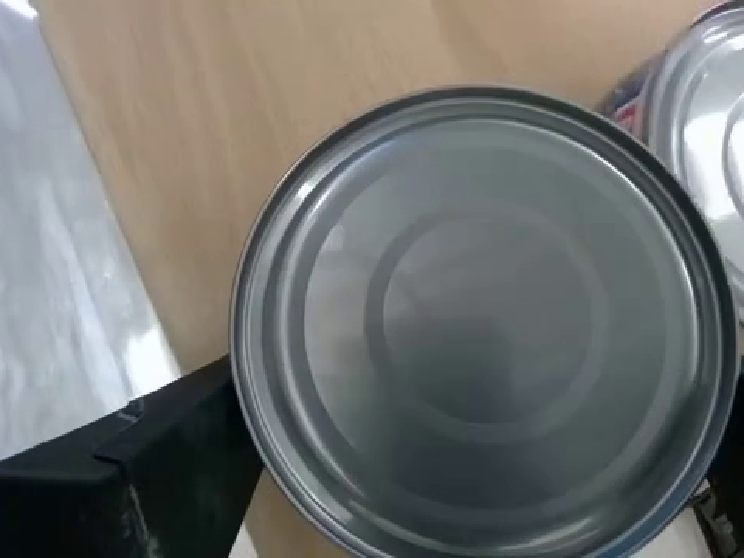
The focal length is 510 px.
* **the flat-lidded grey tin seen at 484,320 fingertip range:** 31 mm
